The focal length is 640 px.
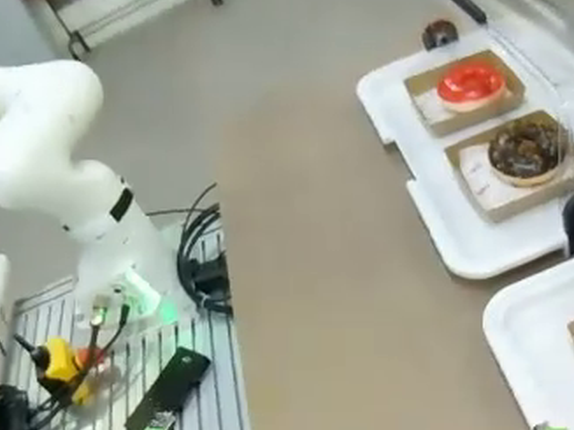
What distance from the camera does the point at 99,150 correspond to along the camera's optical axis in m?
3.034

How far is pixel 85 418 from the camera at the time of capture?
3.028ft

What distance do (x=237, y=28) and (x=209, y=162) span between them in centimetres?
120.5

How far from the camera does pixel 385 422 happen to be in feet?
1.897

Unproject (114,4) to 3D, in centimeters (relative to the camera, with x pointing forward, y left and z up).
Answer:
(411.5, 118.2, 145.0)

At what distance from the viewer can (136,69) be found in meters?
3.589

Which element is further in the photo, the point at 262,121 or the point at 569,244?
the point at 262,121

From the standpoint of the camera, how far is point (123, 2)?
4115 millimetres

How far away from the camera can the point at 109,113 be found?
3.302 m

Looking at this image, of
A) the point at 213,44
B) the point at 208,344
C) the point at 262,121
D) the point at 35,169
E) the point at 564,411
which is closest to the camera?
the point at 564,411

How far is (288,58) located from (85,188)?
2210mm

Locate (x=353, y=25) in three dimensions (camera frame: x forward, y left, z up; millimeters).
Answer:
(2955, -312, 911)

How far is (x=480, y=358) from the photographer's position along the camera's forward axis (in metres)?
0.586

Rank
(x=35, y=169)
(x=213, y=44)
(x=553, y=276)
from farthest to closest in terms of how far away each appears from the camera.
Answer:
1. (x=213, y=44)
2. (x=35, y=169)
3. (x=553, y=276)

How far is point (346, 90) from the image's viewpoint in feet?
3.322

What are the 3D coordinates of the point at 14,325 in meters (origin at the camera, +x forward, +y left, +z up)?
(1.138, 0.525, -0.205)

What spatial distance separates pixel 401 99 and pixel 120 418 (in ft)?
2.080

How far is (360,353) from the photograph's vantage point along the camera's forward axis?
0.645 meters

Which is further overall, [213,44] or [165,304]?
[213,44]

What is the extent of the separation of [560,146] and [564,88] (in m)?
0.185

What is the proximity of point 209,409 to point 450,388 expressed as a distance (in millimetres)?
395

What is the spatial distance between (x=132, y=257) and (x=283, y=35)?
240.3 cm

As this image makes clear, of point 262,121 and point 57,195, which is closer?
point 57,195
